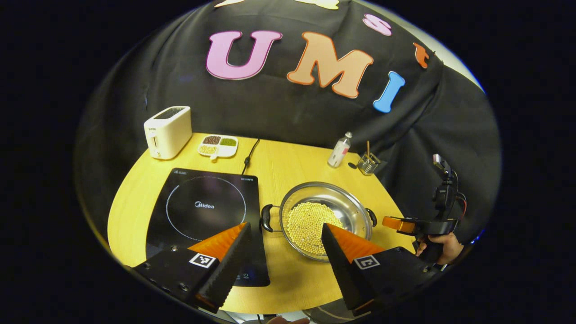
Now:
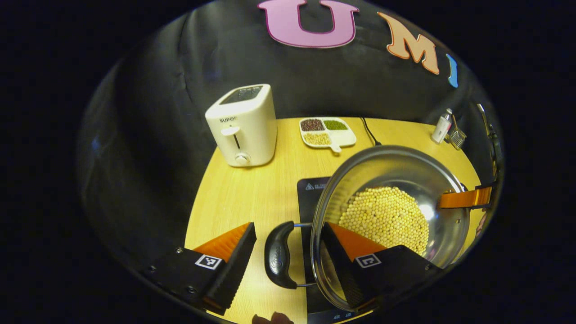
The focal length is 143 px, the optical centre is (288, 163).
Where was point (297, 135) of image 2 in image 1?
[197, 145]
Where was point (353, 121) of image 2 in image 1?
[246, 141]
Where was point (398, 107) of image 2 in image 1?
[299, 131]
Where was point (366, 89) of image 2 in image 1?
[264, 115]
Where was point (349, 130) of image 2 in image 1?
[236, 146]
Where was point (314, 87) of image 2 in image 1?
[222, 111]
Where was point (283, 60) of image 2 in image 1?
[206, 89]
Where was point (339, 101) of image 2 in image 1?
[240, 123]
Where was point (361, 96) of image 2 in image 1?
[259, 121]
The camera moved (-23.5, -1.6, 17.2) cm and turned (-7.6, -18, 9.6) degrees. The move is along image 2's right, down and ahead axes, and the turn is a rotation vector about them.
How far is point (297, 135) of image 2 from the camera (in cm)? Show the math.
In image 1: (197, 145)
Lens distortion: too large to triangulate
Estimated depth ~ 39.6 cm
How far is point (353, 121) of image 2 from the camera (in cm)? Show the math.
In image 1: (246, 141)
Lens distortion: too large to triangulate
Estimated depth ~ 45.1 cm
